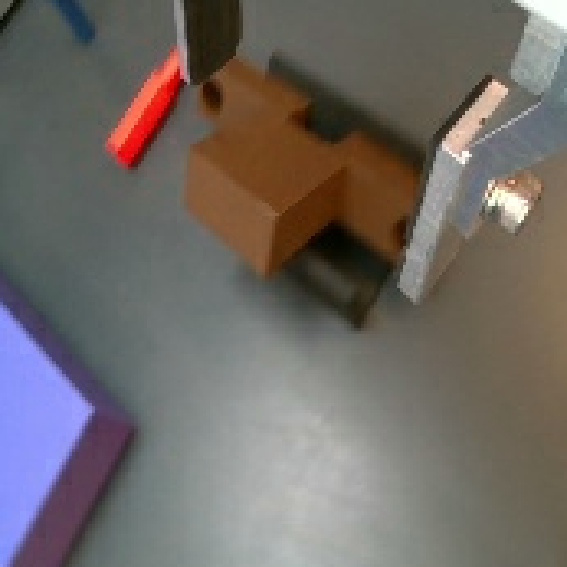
The estimated depth of pixel (391, 14) from the camera is 14.7 inches.
From the viewpoint of this photo, pixel (355, 208) is 11.9 inches away.
From the viewpoint of this photo, pixel (145, 388) is 13.4 inches away.
